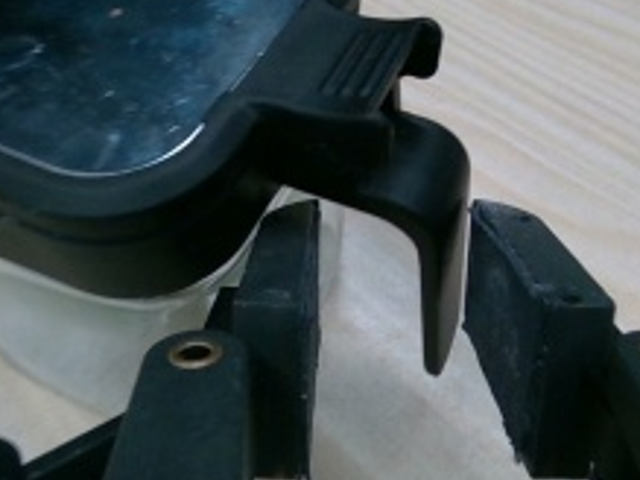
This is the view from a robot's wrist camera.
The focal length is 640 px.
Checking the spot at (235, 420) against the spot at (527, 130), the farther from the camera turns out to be the spot at (527, 130).
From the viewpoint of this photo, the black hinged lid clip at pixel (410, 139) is 7.6 centimeters away.
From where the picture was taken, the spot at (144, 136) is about 7.9 centimeters away.
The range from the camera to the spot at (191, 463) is 5.4 centimeters.
